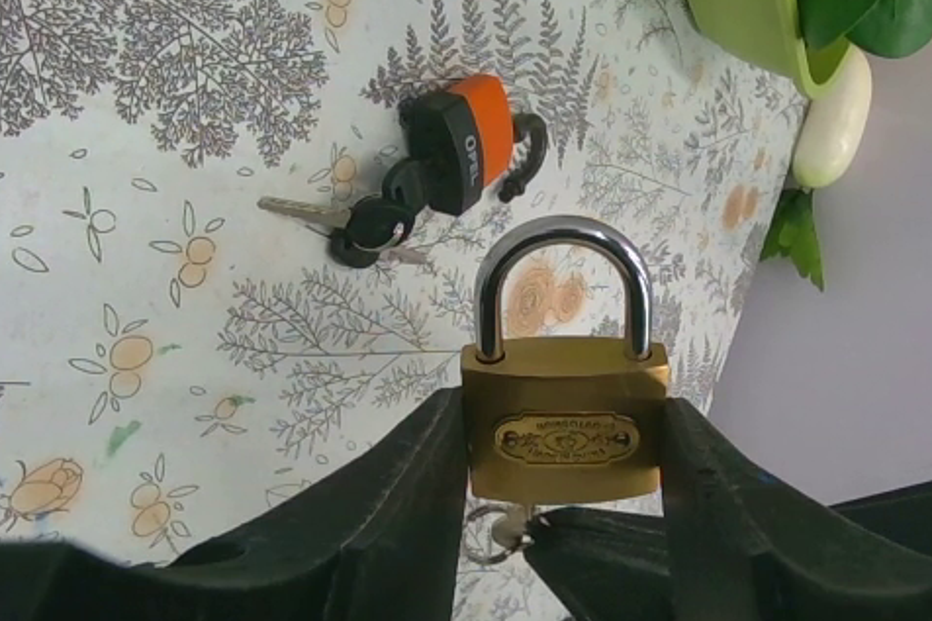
To pick up the brass padlock at [560, 410], how wide is it across? I need it in cm. Tell me briefly. Answer: Somewhere near 3.7 centimeters.
How long would the brass padlock at [560, 410] be if I held it up to a ruler? I need it in cm. Tell me briefly. Answer: Approximately 5.4 centimeters.
Depth of the brass padlock at [560, 410] from the viewer? I need it in cm. Tell me briefly. Answer: Its depth is about 13.7 centimeters.
